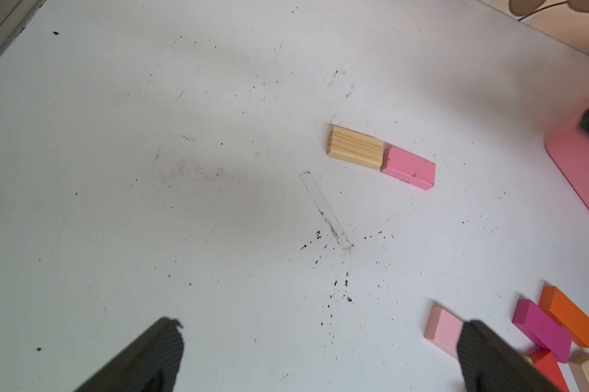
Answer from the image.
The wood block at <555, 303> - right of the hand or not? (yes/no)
yes

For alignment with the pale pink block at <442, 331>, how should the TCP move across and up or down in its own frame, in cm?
Go 11.3 cm to the right and 16.1 cm down.

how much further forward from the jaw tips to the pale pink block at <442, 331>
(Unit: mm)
I'd say 115 mm.

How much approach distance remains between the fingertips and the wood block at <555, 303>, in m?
0.159 m in the pointing direction.

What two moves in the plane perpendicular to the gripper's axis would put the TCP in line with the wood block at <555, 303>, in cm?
Aligning the claw with the wood block at <555, 303> in the end effector's frame takes 25.7 cm to the right and 17.8 cm down.

